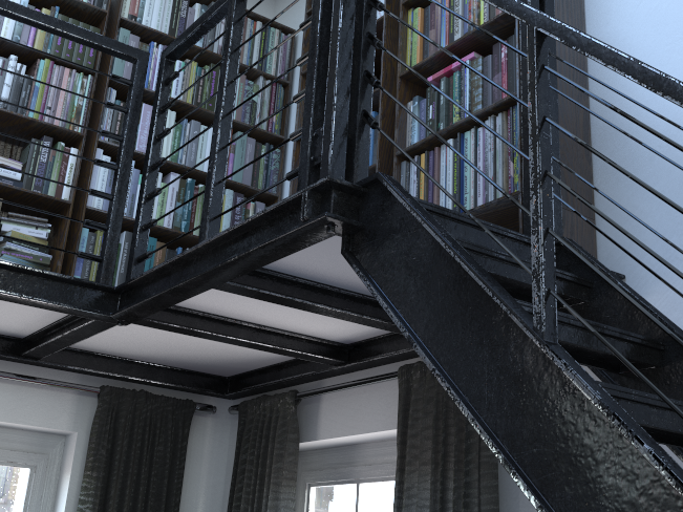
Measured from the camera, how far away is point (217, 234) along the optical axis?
7.65ft

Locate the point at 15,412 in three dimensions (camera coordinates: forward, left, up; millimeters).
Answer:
(3526, 1216, -581)

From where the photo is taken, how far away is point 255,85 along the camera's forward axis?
4.18 metres

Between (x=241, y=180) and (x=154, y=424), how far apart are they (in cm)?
107

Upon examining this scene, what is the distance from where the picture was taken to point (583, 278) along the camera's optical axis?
215cm

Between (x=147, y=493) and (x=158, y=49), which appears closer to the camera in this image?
(x=147, y=493)

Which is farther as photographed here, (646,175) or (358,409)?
(358,409)

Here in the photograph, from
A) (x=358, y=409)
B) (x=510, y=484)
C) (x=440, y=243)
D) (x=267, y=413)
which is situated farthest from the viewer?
(x=267, y=413)

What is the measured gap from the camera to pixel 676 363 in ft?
6.34

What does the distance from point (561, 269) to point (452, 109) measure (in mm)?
772

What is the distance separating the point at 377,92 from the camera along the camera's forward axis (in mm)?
3148

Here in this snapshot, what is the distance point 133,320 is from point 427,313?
53.7 inches

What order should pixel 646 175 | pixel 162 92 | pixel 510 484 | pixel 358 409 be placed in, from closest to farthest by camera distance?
pixel 646 175 → pixel 510 484 → pixel 162 92 → pixel 358 409

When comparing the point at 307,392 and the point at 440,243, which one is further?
the point at 307,392

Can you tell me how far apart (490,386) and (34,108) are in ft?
8.39

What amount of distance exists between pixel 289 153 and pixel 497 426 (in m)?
2.81

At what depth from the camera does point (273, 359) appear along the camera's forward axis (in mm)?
3606

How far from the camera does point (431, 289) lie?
5.71 feet

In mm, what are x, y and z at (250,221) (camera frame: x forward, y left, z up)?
(2211, 217, 82)

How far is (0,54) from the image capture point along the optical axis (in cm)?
362

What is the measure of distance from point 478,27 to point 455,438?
130cm

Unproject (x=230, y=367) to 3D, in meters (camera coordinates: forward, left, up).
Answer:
(3.80, 0.45, -0.45)

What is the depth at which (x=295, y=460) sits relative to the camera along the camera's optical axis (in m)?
3.44
